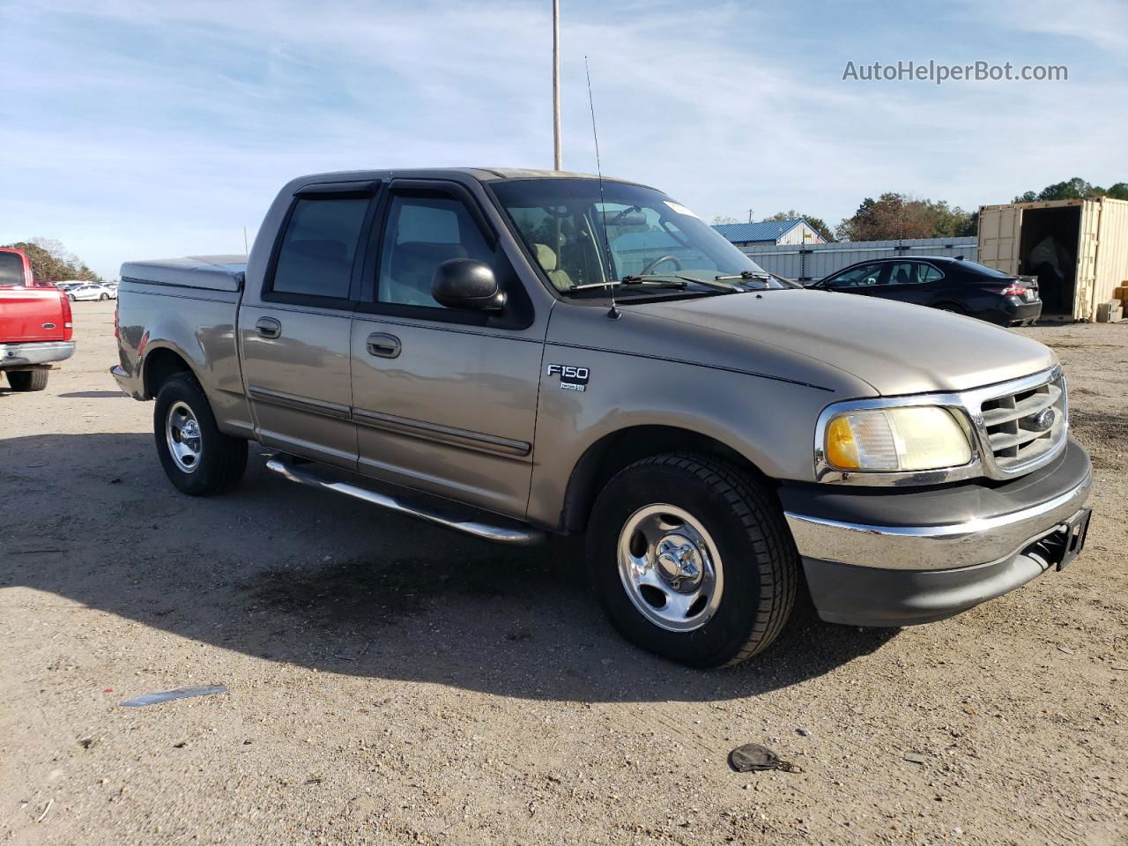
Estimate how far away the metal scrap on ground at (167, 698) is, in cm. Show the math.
Edge pixels: (120, 704), (226, 686)
Actual size ~ 39.8 cm
Apparent size = sqrt((226 - 120)**2 + (704 - 686)**2) = 108 px
Focal length ~ 920 px
Depth = focal length * actual size / apparent size = 920 * 39.8 / 108 = 339.0 cm
